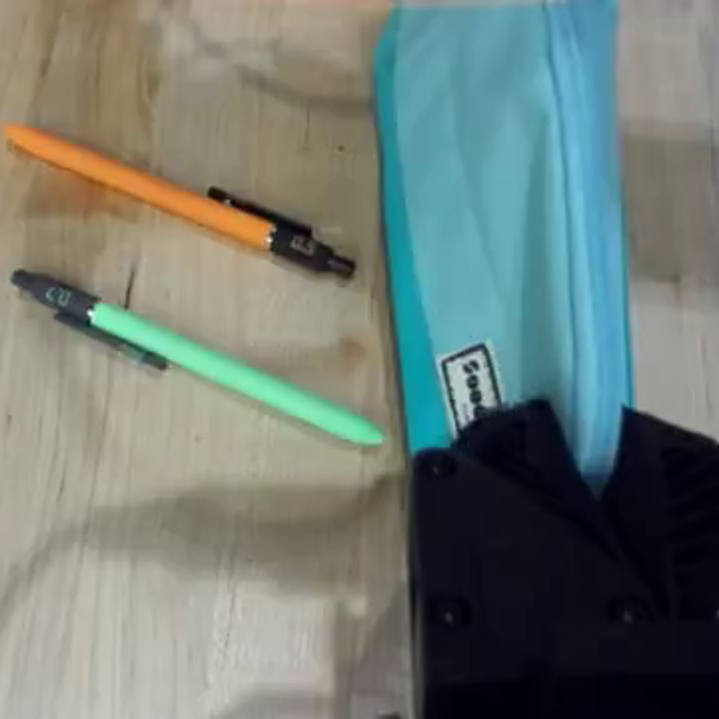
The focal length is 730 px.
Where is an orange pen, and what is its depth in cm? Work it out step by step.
Pixel: (226, 212)
Endpoints: (6, 127), (355, 266)
Apparent span = √((355 - 6)² + (266 - 127)²) = 376 px
Actual span ≈ 14.5 cm
Distance = focal length · actual span / apparent span = 730 · 14.5 / 376 = 28.2 cm
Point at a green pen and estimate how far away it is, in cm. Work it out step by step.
Pixel: (146, 338)
Endpoints: (12, 280), (380, 444)
Apparent span = √((380 - 12)² + (444 - 280)²) = 403 px
Actual span ≈ 14.6 cm
Distance = focal length · actual span / apparent span = 730 · 14.6 / 403 = 26.4 cm
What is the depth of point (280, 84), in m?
0.301
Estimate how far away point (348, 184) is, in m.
0.290
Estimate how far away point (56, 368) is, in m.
0.262
